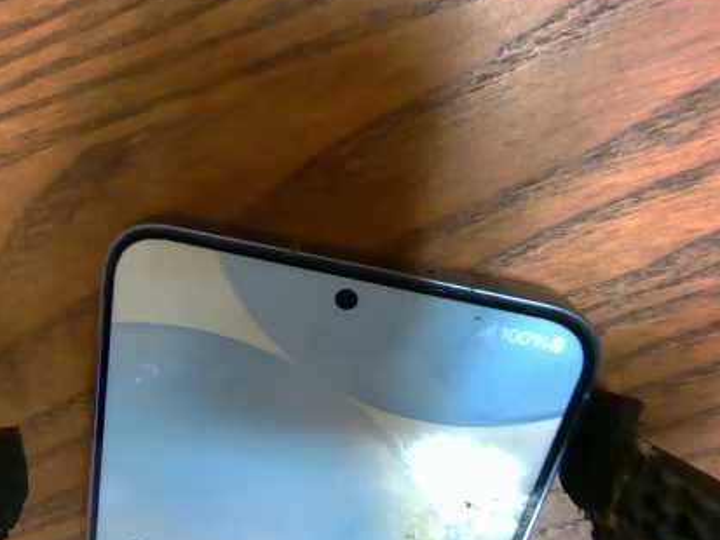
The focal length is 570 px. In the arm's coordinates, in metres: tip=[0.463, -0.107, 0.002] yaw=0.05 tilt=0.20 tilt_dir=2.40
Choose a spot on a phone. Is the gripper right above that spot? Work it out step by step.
Phone: pixel (342, 398)
Going straight down, the gripper lands at: (274, 448)
Error right in the image ≈ 0.011 m
Error up in the image ≈ 0.010 m
Image right, in the arm's axes = (cos(yaw), sin(yaw)) = (cos(0.05), sin(0.05)) = (0.999, 0.050)
Image up, in the arm's axes = (-sin(yaw), cos(yaw)) = (-0.050, 0.999)
Move = error right × image right + error up × image up = 0.011 × (0.999, 0.050) + 0.010 × (-0.050, 0.999) = (0.010, 0.011) m
New position = tip + move = (0.463, -0.107) + (0.010, 0.011) = (0.473, -0.096) m
Distance to move = √(0.010² + 0.011²) = 0.015 m
Lined up (within 0.02 m)? 0.015 < 0.02, so yes
